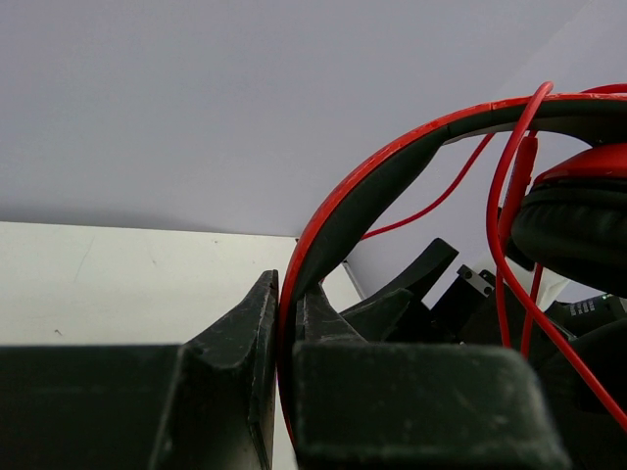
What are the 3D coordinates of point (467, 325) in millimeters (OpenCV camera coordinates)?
(115, 62, 272)

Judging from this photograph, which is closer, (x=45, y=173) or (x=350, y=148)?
(x=45, y=173)

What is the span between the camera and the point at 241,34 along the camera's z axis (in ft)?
1.471

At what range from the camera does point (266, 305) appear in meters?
0.106

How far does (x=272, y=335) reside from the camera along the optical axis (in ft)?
0.337

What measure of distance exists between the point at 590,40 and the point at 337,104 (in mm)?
457

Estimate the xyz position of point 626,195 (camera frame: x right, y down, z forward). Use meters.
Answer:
(0.093, -0.013, 0.111)

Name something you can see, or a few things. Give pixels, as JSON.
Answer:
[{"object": "thin red cord", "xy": [495, 195]}]

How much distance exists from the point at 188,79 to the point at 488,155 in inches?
22.96

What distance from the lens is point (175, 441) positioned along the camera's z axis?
4.0cm

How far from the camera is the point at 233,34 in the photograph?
44.4cm

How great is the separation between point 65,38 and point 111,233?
0.969 ft

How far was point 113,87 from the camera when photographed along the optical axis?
1.432 feet

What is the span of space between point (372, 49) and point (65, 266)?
1.720ft

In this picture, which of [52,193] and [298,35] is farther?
[52,193]

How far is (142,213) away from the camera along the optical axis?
0.622 m

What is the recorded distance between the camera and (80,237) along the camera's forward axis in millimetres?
560

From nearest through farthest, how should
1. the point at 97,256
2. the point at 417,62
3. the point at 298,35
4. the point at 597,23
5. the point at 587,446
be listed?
the point at 587,446 < the point at 298,35 < the point at 97,256 < the point at 417,62 < the point at 597,23
